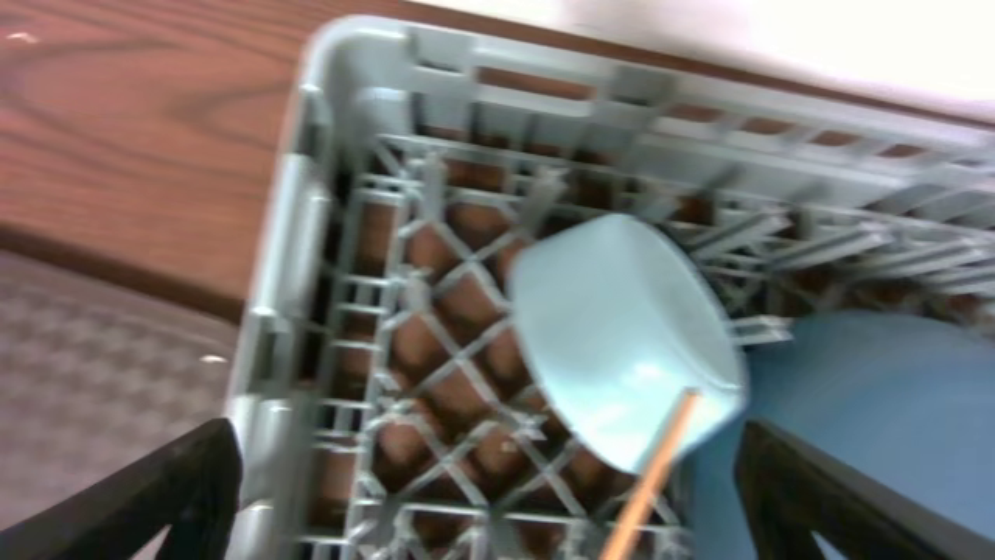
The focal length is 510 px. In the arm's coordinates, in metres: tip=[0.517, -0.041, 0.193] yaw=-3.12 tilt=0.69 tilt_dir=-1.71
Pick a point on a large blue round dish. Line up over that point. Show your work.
Large blue round dish: at (876, 386)
Going straight down, the gripper lands at: (450, 424)
Gap right in the image: about 0.174 m
Gap up in the image: about 0.019 m
Image right, in the arm's axes = (cos(yaw), sin(yaw)) = (cos(-3.12), sin(-3.12)) = (-1.000, -0.022)
Image up, in the arm's axes = (-sin(yaw), cos(yaw)) = (0.022, -1.000)
Move = gap right * image right + gap up * image up = 0.174 * (-1.000, -0.022) + 0.019 * (0.022, -1.000) = (-0.174, -0.023) m
Goal = tip + move = (0.517, -0.041) + (-0.174, -0.023) = (0.343, -0.064) m
Length of the move = sqrt((-0.174)^2 + (-0.023)^2) = 0.176 m
Lined up to begin with (within 0.02 m)? 0.176 >= 0.02, so no
